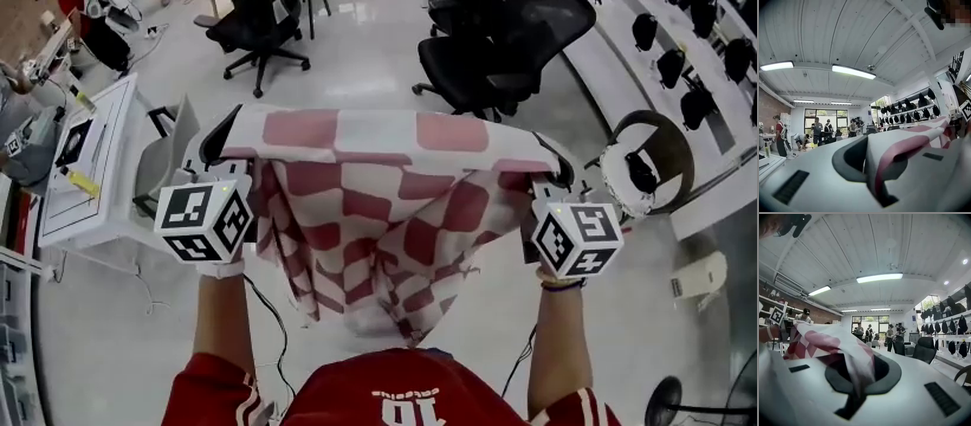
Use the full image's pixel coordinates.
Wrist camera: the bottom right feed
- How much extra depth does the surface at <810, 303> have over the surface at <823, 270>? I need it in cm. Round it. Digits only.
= 148
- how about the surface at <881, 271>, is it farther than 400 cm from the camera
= no
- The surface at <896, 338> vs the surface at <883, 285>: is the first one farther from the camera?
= no
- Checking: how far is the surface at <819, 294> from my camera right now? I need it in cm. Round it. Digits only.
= 270
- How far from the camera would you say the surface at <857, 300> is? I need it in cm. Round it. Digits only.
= 351
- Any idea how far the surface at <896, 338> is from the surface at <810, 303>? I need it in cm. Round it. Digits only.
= 436
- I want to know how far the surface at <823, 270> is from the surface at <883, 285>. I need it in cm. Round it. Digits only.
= 211
